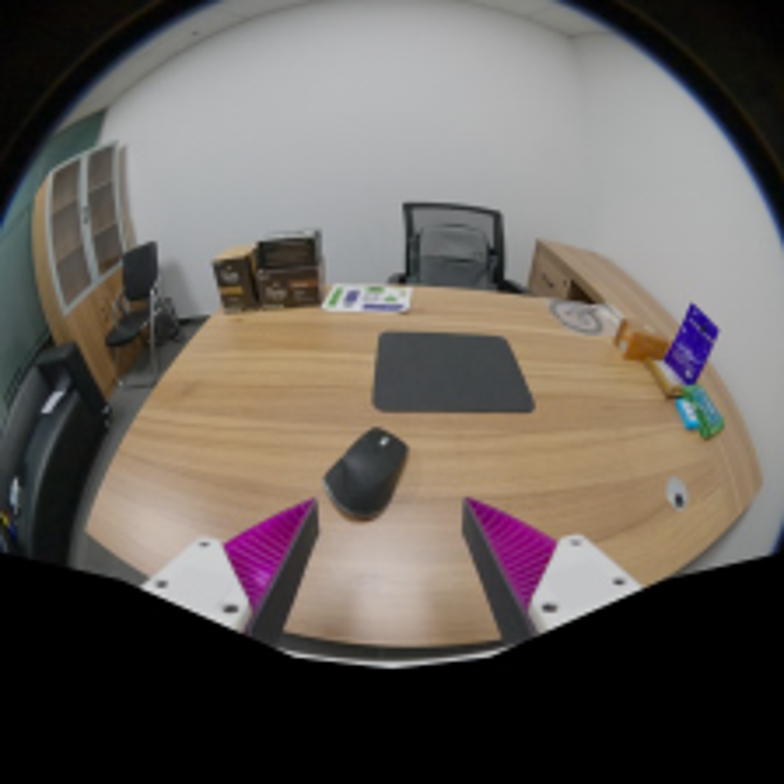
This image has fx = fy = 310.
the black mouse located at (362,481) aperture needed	62 mm.
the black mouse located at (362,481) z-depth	319 mm.
